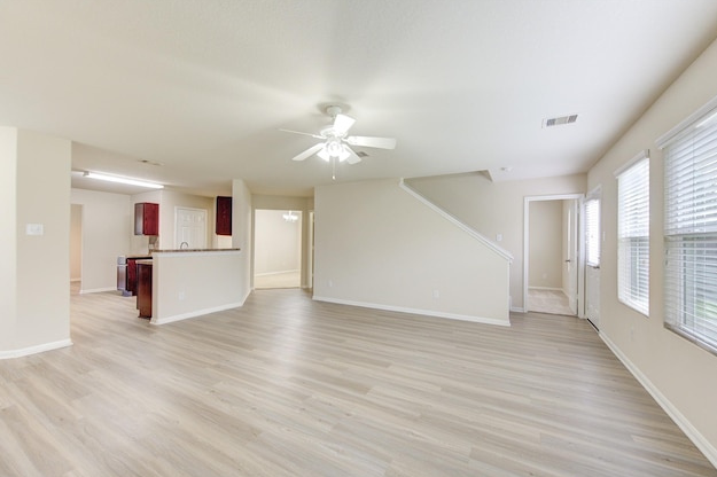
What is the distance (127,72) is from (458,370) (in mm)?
3615

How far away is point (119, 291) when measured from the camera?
22.0 feet

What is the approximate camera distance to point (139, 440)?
1.74 meters

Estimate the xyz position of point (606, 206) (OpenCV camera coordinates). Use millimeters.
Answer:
(3179, -405, 3657)

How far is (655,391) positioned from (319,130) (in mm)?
3697

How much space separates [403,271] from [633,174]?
329 cm

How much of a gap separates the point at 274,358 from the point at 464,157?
11.4ft

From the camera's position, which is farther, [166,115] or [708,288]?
[166,115]

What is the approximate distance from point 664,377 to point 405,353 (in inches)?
82.3

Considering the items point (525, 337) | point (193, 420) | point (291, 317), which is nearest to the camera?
point (193, 420)

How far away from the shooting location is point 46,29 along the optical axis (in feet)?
5.05

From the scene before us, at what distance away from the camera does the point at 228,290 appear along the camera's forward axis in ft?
17.4

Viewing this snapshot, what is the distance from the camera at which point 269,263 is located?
9.93 meters

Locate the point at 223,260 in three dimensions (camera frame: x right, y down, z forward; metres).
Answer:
(-2.48, 0.41, 5.20)

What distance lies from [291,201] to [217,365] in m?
5.34

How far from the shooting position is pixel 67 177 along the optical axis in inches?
132

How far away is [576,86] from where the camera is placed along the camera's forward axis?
2083 millimetres

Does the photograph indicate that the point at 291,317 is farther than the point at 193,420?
Yes

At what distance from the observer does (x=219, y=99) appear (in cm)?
231

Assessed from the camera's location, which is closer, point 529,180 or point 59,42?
point 59,42

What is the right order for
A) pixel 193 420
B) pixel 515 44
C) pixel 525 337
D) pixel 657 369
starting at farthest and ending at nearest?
pixel 525 337
pixel 657 369
pixel 193 420
pixel 515 44

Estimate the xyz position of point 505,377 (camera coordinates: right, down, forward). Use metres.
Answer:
(1.35, 1.28, 2.62)

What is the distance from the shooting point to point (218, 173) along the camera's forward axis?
16.4 feet
